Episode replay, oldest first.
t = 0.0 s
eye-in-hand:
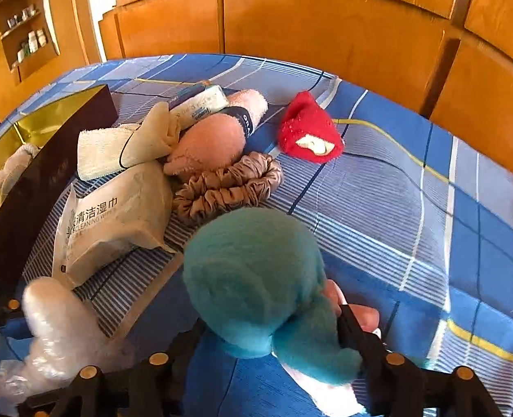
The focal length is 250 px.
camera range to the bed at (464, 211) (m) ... 0.19
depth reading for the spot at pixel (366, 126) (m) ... 0.23
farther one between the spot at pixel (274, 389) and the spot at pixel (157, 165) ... spot at pixel (157, 165)
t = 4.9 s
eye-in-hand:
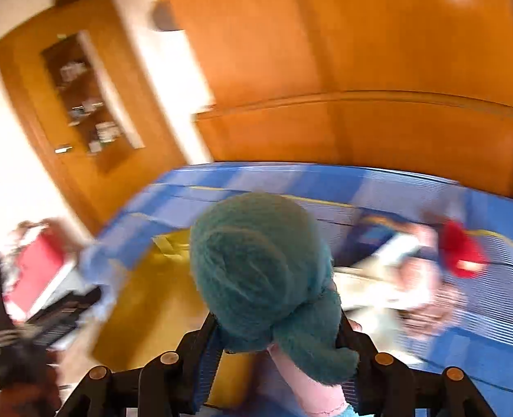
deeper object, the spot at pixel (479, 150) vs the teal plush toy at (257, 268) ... spot at pixel (479, 150)
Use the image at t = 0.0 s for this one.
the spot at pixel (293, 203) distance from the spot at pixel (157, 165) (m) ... 0.11
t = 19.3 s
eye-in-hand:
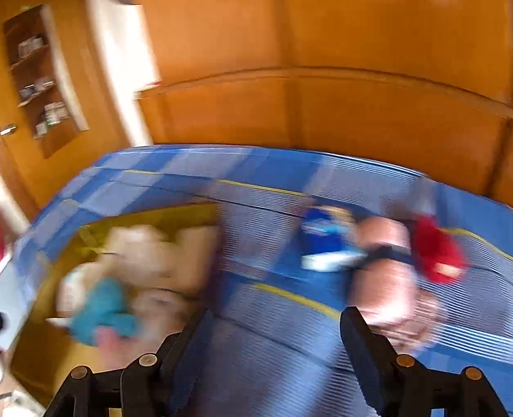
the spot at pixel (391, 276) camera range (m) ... 0.18
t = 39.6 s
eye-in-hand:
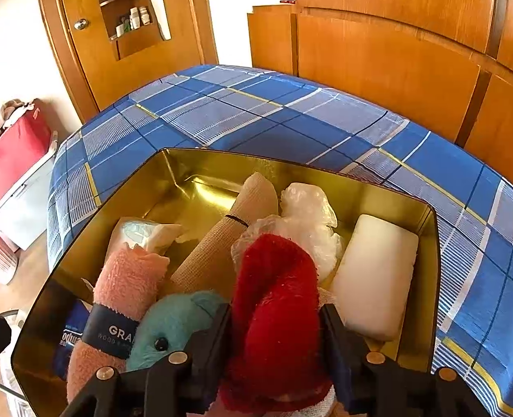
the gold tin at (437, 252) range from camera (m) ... 0.13
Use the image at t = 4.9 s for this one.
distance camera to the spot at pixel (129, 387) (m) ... 0.06
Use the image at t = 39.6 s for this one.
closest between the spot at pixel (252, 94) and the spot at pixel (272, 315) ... spot at pixel (272, 315)
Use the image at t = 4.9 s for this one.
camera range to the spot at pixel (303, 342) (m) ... 0.07
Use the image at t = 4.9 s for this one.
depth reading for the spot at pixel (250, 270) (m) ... 0.08
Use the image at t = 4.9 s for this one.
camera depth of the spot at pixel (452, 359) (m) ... 0.16
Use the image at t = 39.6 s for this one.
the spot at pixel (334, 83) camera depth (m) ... 0.46
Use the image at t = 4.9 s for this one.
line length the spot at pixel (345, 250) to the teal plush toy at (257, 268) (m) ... 0.28
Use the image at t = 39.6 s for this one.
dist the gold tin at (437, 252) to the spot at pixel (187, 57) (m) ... 1.83
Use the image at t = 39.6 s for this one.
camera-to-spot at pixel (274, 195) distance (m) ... 0.20
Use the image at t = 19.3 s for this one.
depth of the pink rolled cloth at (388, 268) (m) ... 0.19
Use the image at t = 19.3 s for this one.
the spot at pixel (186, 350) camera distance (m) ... 0.08
